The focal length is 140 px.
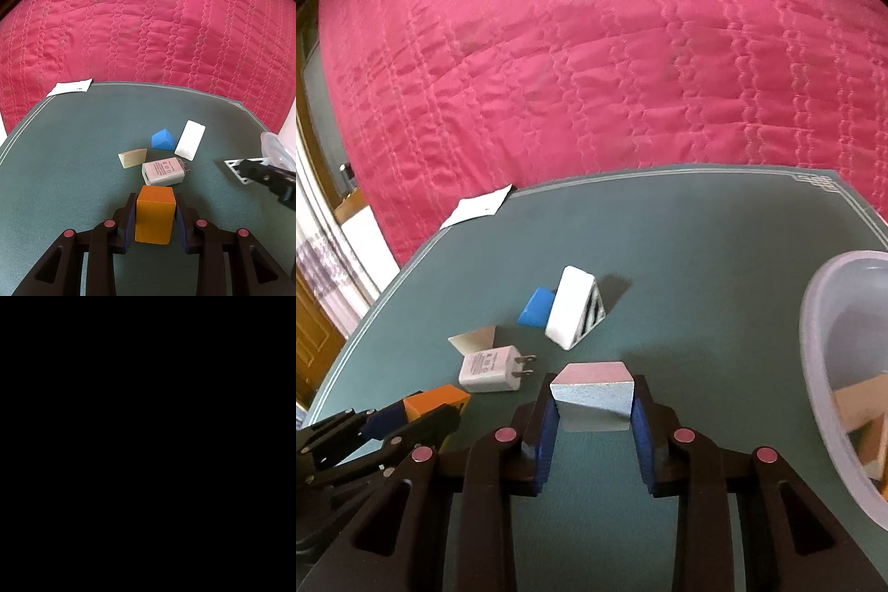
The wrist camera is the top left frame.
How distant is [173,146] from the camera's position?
210mm

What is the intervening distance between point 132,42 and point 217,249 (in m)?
0.533

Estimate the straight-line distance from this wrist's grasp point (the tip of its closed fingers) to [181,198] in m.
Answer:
0.030

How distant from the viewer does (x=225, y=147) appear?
241 millimetres

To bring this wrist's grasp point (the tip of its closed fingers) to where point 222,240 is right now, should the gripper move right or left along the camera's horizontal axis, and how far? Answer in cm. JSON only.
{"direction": "right", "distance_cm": 3.3}

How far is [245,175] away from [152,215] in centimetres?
10.0

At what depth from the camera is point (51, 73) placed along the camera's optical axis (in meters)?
0.386

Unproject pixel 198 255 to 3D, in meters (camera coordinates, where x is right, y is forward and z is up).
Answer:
(0.049, 0.103, -0.106)

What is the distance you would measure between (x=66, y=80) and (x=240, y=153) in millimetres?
588

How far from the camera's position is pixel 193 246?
5.7 centimetres

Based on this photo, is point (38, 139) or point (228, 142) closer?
point (38, 139)

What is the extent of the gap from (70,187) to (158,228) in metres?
0.116

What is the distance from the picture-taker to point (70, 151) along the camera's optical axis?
0.192 meters

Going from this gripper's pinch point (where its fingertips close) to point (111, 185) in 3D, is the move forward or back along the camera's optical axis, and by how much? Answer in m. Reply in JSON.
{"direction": "forward", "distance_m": 0.032}

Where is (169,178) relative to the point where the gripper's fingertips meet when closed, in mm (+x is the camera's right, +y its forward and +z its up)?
(16, 26, 12)

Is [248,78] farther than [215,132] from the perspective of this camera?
Yes

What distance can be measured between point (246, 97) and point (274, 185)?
0.633 meters

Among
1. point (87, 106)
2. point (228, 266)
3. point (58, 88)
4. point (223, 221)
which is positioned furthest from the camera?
point (58, 88)

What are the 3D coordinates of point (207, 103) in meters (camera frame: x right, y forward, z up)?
(0.184, 0.402, 0.143)

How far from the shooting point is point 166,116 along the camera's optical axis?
0.973 ft

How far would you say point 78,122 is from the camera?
0.820 ft

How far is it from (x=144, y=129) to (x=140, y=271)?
0.217 meters

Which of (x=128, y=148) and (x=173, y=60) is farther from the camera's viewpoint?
(x=173, y=60)

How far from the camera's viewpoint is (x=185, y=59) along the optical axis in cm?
42.7

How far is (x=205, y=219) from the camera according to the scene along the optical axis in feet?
0.442

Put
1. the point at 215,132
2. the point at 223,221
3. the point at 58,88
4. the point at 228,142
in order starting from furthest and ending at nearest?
the point at 58,88 > the point at 215,132 > the point at 228,142 > the point at 223,221

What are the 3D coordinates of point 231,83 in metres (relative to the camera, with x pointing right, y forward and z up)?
(0.350, 0.481, 0.289)
